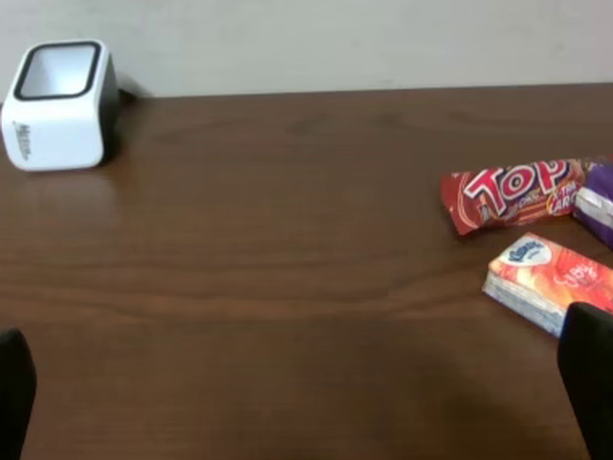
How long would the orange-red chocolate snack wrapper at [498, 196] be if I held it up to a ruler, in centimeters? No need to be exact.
10 centimeters
